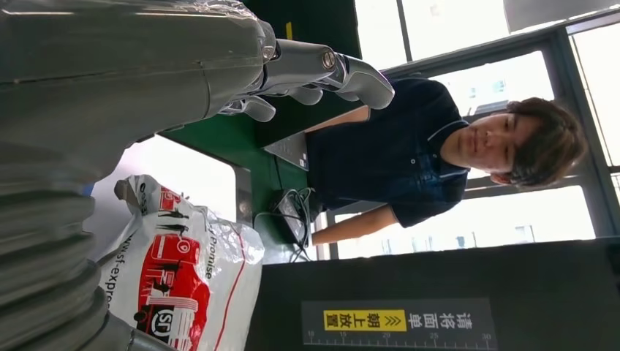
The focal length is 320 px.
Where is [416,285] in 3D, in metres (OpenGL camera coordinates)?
(0.116, -0.119, -0.348)

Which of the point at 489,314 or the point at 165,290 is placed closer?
the point at 165,290

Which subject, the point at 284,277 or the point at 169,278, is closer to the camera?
the point at 169,278

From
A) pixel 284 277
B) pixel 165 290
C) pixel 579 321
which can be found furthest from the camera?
pixel 284 277

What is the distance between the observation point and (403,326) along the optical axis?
1.130ft

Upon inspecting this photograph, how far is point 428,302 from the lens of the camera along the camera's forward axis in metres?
0.340

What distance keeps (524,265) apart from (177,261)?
0.326m

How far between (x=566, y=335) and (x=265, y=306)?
1.057ft

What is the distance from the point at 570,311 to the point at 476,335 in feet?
0.286

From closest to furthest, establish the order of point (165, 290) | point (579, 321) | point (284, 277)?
point (165, 290) < point (579, 321) < point (284, 277)

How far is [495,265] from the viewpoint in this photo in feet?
1.064

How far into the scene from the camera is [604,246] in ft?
0.978

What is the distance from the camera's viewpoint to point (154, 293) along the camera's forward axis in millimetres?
214

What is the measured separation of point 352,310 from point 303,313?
0.210 feet

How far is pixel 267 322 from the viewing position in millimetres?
405

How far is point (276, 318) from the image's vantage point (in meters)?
0.401

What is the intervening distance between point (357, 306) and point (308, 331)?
0.231 feet

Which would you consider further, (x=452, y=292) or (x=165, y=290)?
(x=452, y=292)

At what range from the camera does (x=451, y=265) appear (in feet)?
1.111

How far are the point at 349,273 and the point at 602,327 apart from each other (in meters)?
0.239

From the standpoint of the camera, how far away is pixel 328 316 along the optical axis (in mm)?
377

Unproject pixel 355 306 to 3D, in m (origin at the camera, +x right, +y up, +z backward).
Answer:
(0.051, -0.149, -0.368)

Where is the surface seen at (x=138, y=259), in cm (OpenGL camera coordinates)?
(-12.2, -5.7, -22.0)
